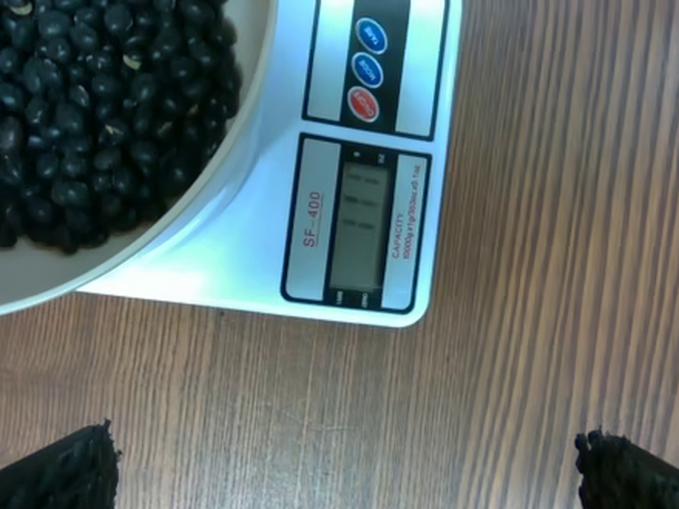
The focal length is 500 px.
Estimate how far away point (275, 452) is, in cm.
22.1
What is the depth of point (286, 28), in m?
0.197
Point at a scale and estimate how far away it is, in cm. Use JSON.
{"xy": [317, 246], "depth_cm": 20.2}
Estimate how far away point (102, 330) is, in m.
0.217
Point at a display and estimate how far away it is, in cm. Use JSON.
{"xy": [361, 222], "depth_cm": 20.5}
